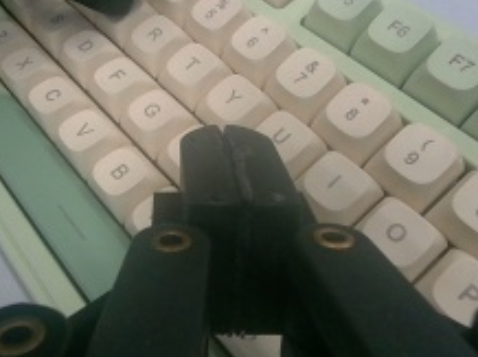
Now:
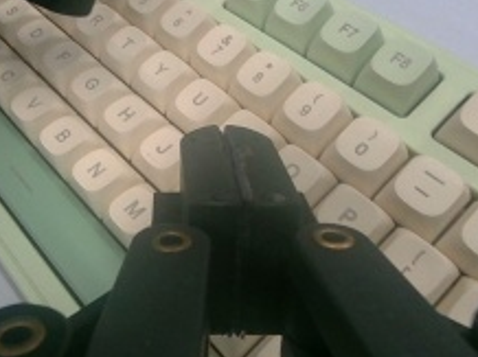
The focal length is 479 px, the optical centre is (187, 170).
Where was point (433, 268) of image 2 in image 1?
out of view
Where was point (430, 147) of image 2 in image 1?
out of view
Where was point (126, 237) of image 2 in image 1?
hidden
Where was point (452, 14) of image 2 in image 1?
out of view
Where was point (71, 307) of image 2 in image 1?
out of view
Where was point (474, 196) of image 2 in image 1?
out of view
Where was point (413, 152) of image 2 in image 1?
out of view
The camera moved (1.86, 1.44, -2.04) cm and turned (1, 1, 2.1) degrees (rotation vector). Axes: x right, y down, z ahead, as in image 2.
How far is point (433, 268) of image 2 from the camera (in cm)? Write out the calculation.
Match in image 1: out of view, so can't triangulate
Depth ≈ 11.2 cm
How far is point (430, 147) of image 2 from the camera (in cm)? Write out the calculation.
Match in image 1: out of view, so can't triangulate
Depth ≈ 13.1 cm
